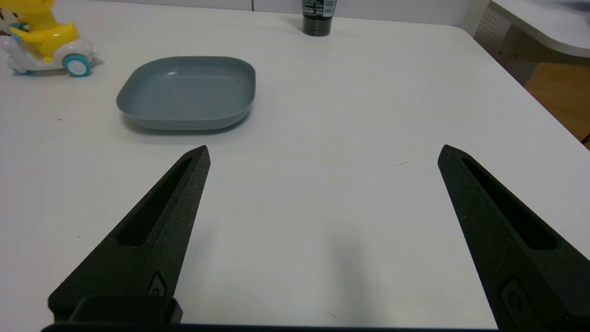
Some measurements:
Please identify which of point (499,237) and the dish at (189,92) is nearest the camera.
point (499,237)
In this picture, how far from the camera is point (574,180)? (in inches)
approximately 10.6 in
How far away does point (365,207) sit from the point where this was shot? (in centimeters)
approximately 23.4 cm
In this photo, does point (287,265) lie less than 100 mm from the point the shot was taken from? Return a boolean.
false
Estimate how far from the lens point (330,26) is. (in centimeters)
approximately 49.7 cm
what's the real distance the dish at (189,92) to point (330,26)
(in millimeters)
approximately 283 mm
